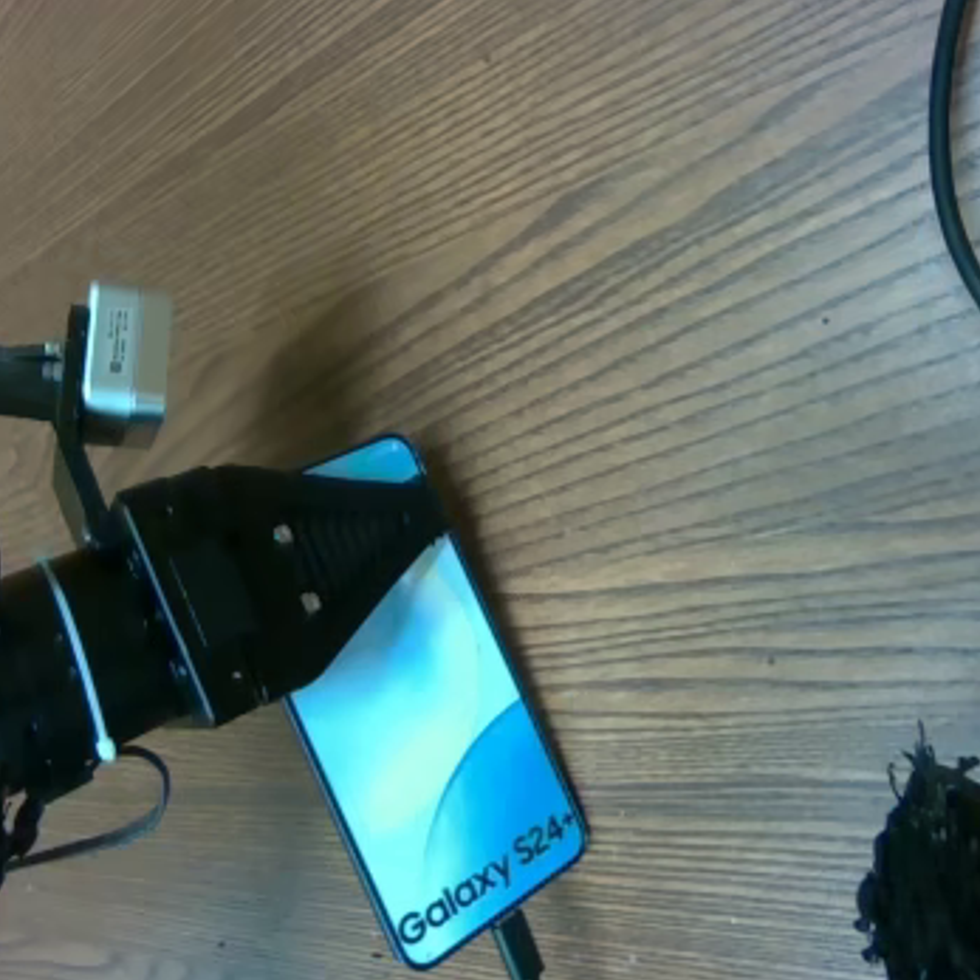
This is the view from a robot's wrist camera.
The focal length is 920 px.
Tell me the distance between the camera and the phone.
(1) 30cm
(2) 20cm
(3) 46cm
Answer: 1
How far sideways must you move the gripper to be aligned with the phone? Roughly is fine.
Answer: left by 1cm
